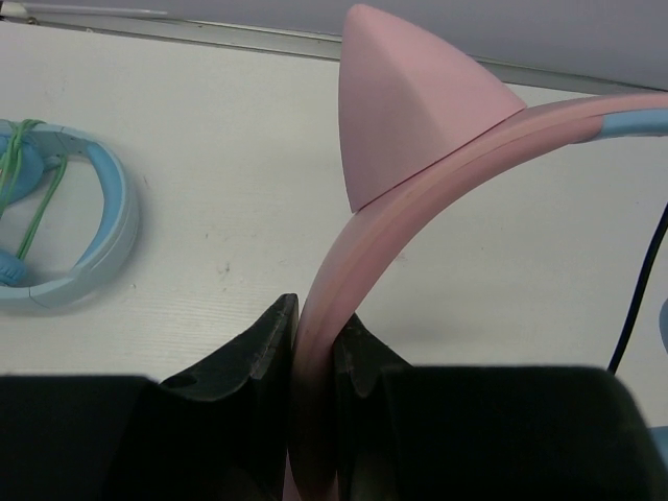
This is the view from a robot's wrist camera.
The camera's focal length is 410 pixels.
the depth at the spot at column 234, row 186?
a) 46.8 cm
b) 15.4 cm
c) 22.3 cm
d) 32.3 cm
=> a)
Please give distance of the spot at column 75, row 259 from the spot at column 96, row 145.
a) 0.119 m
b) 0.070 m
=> a)
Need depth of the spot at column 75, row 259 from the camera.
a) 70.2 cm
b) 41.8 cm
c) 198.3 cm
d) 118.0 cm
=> b)
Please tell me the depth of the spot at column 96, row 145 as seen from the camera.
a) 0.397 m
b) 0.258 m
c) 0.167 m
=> a)
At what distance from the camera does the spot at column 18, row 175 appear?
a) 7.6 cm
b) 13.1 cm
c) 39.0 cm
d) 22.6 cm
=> c)
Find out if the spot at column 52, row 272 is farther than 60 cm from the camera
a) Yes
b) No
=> b)
